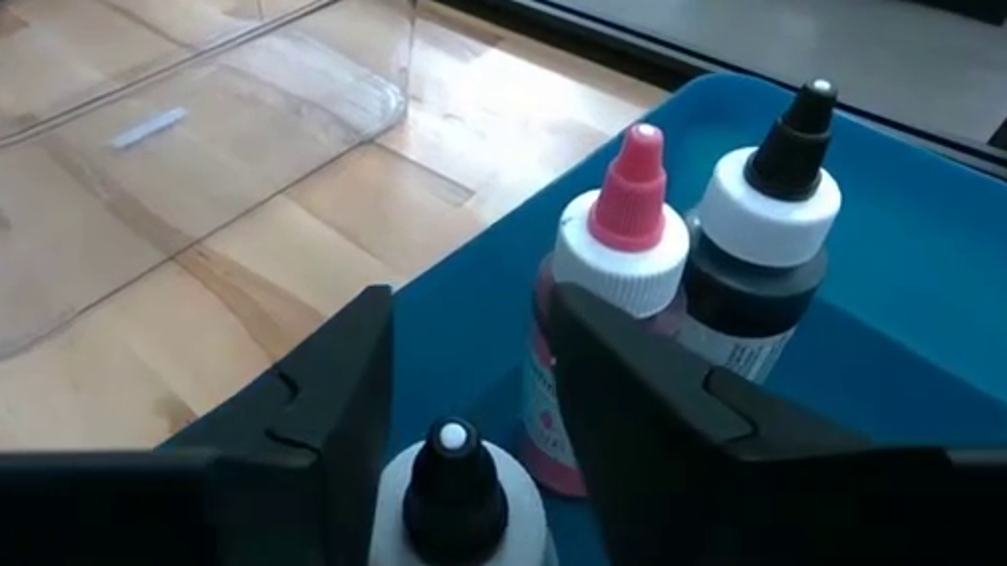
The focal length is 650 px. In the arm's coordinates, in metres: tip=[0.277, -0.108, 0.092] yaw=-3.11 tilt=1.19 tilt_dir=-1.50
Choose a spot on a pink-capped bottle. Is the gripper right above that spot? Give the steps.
Pink-capped bottle: at (618, 255)
Spot straight below the gripper: (491, 552)
Offset right in the picture ≈ 0.028 m
Offset up in the picture ≈ 0.021 m
Picture right, in the arm's axes = (cos(yaw), sin(yaw)) = (cos(-3.11), sin(-3.11)) = (-1.000, -0.032)
Picture up, in the arm's axes = (-sin(yaw), cos(yaw)) = (0.032, -1.000)
Move = offset right × picture right + offset up × picture up = 0.028 × (-1.000, -0.032) + 0.021 × (0.032, -1.000) = (-0.027, -0.022) m
New position = tip + move = (0.277, -0.108) + (-0.027, -0.022) = (0.250, -0.130) m
Length of the move = √((-0.027)² + (-0.022)²) = 0.035 m
Lined up (within 0.02 m)? 0.035 ≥ 0.02, so no
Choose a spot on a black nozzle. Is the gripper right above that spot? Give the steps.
Black nozzle: at (781, 171)
Spot straight below the gripper: (491, 552)
Offset right in the picture ≈ 0.065 m
Offset up in the picture ≈ 0.039 m
Picture right, in the arm's axes = (cos(yaw), sin(yaw)) = (cos(-3.11), sin(-3.11)) = (-1.000, -0.032)
Picture up, in the arm's axes = (-sin(yaw), cos(yaw)) = (0.032, -1.000)
Move = offset right × picture right + offset up × picture up = 0.065 × (-1.000, -0.032) + 0.039 × (0.032, -1.000) = (-0.064, -0.041) m
New position = tip + move = (0.277, -0.108) + (-0.064, -0.041) = (0.213, -0.149) m
Length of the move = √((-0.064)² + (-0.041)²) = 0.076 m
Lined up (within 0.02 m)? 0.076 ≥ 0.02, so no
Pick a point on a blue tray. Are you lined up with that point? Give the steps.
Blue tray: at (924, 354)
Spot straight below the gripper: (491, 552)
Offset right in the picture ≈ 0.153 m
Offset up in the picture ≈ 0.060 m
Picture right, in the arm's axes = (cos(yaw), sin(yaw)) = (cos(-3.11), sin(-3.11)) = (-1.000, -0.032)
Picture up, in the arm's axes = (-sin(yaw), cos(yaw)) = (0.032, -1.000)
Move = offset right × picture right + offset up × picture up = 0.153 × (-1.000, -0.032) + 0.060 × (0.032, -1.000) = (-0.151, -0.065) m
New position = tip + move = (0.277, -0.108) + (-0.151, -0.065) = (0.126, -0.173) m
Length of the move = √((-0.151)² + (-0.065)²) = 0.164 m
Lined up (within 0.02 m)? 0.164 ≥ 0.02, so no
